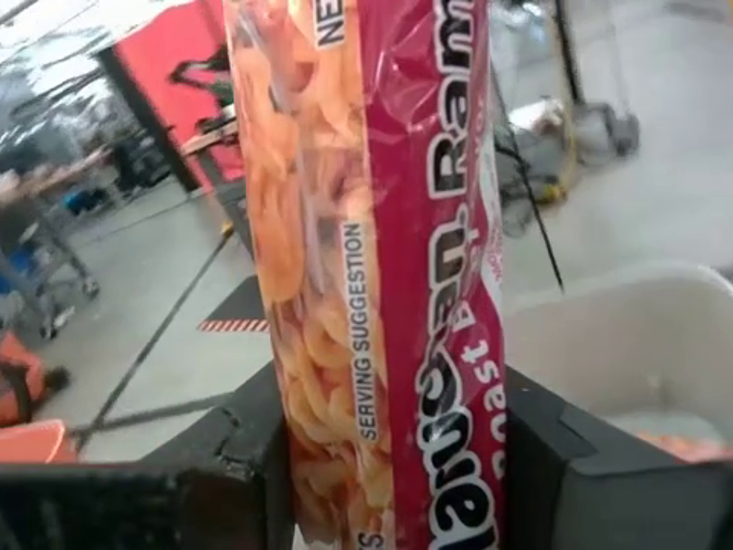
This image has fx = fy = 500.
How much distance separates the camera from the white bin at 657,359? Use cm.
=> Depth: 22.2 cm.
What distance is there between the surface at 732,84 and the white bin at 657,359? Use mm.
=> Straight line: 2950 mm.
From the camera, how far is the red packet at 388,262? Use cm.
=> I'd estimate 6.3 cm.
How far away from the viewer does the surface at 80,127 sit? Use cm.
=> I'd say 434.9 cm.
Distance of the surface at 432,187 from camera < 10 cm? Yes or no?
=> yes
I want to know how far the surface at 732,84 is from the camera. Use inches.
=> 98.9 in or so.
